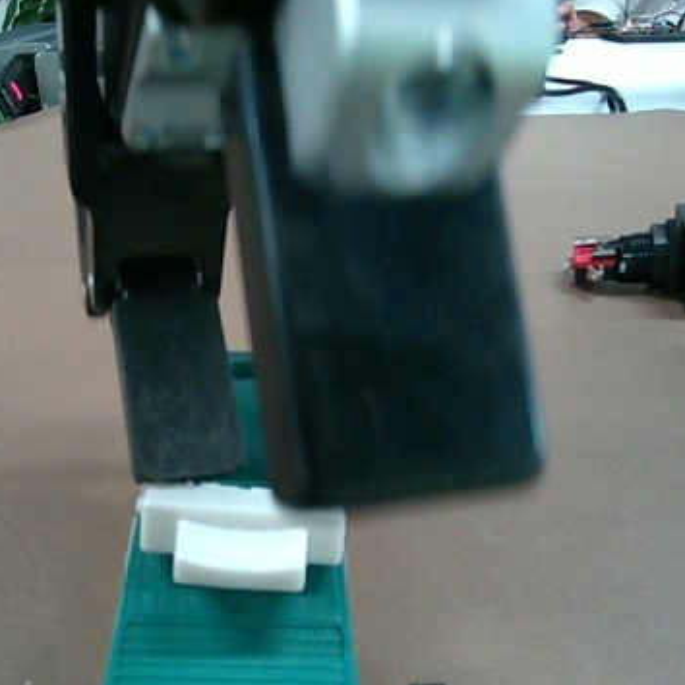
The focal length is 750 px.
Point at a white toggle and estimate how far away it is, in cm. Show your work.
Pixel: (240, 538)
Edges: (173, 552), (306, 562)
Span in pixels = √((306 − 173)² + (562 − 552)²) = 133 px
Real span ≈ 2.3 cm
Depth = focal length × real span / span in pixels = 750 × 2.3 / 133 = 13.0 cm
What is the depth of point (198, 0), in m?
0.09
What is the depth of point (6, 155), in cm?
56.2
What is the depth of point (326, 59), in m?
0.07
